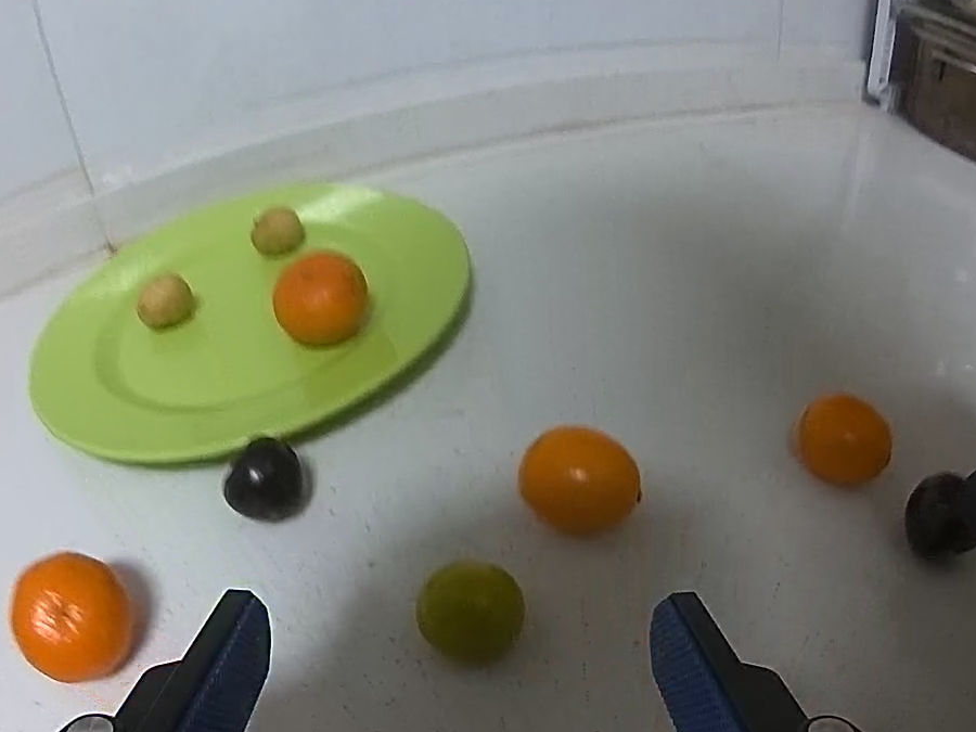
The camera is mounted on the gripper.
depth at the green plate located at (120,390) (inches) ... 10.5
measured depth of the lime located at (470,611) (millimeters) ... 167
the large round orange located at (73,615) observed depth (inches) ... 6.4
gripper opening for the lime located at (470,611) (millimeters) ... 28
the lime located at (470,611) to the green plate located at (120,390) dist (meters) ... 0.192
